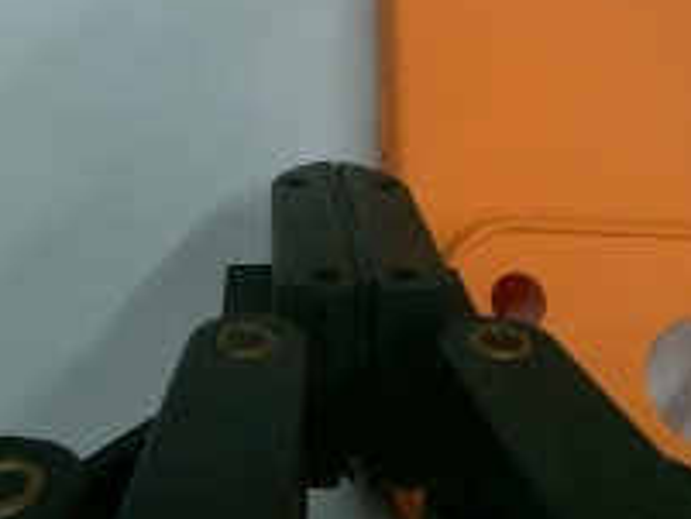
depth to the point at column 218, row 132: 11.7 centimeters
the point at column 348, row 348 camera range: 7.8 centimeters
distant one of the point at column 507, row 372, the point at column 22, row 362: the point at column 22, row 362
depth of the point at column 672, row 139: 11.2 centimeters
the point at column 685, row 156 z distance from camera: 11.2 centimeters
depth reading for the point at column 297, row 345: 6.9 centimeters
